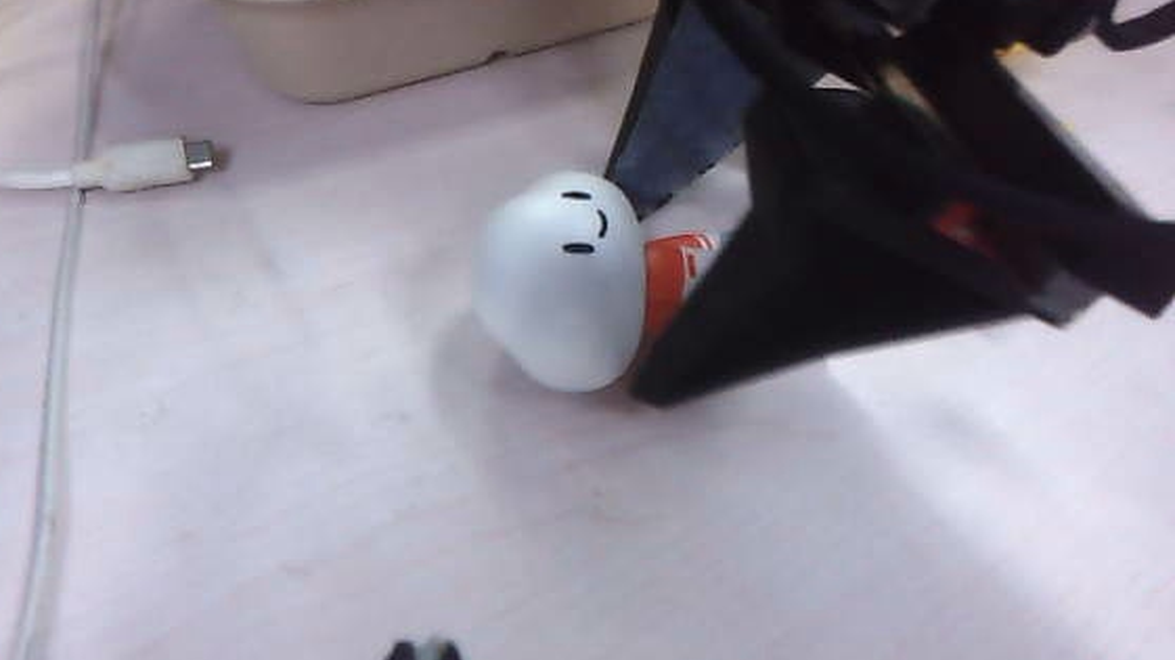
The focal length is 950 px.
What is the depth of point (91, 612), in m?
0.187
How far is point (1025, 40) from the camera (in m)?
0.156
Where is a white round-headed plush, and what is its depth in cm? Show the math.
Pixel: (558, 296)
Edges: (560, 172), (560, 388)
Size in pixels = 388 - 172 = 216 px
Actual size: about 4.9 cm
Depth = focal length * actual size / size in pixels = 950 * 4.9 / 216 = 21.6 cm
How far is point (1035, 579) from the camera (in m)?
0.187
